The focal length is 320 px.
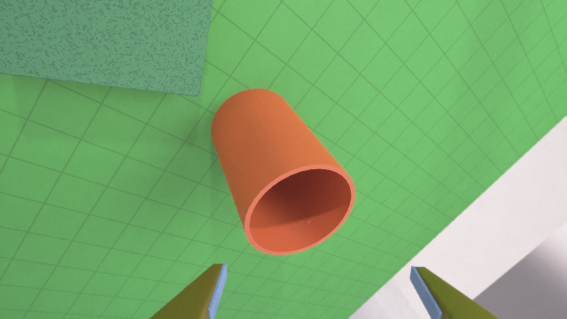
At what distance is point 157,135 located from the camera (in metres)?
0.25

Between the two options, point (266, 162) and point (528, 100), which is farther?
point (528, 100)

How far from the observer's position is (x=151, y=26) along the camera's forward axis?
182 mm

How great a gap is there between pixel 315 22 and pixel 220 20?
0.07 m

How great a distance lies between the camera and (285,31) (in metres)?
0.24

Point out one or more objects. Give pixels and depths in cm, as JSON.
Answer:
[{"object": "sponge", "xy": [107, 42], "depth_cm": 17.9}, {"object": "mug", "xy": [270, 155], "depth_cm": 18.5}]

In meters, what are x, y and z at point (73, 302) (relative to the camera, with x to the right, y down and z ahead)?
(-0.207, 0.141, 0.316)

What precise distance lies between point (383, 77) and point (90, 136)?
24.7 cm

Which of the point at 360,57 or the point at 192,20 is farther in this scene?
the point at 360,57

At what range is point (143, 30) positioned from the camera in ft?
0.60

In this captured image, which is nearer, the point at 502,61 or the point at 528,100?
the point at 502,61

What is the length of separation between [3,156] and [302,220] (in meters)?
0.21

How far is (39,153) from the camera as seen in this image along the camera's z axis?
0.740 ft

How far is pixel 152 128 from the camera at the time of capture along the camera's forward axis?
0.24 metres

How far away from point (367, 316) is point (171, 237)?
2379 millimetres

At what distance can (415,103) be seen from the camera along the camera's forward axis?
32.7 cm

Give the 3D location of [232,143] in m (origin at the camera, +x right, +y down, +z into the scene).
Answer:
(-0.034, -0.010, 0.215)

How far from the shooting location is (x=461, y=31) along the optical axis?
0.972ft
